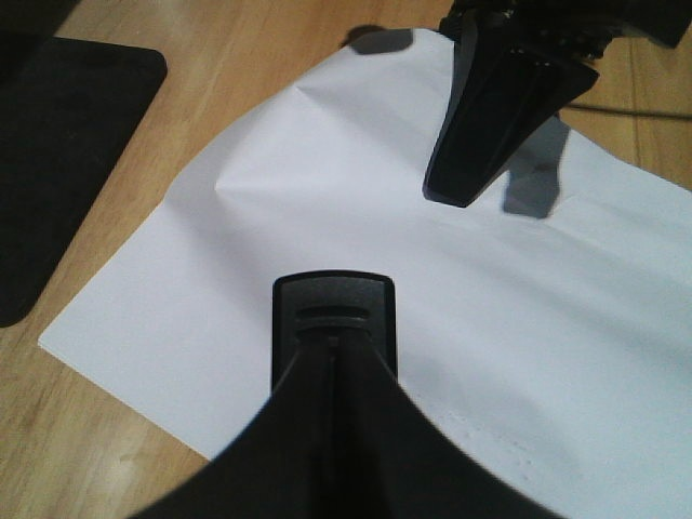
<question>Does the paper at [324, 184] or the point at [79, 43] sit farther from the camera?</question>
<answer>The farther one is the point at [79, 43].</answer>
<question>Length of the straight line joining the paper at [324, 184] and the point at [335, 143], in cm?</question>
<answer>About 2.8 cm.</answer>
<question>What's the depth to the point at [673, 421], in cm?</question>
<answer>I'd say 20.1 cm.</answer>
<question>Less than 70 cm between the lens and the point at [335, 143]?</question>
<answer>Yep.</answer>
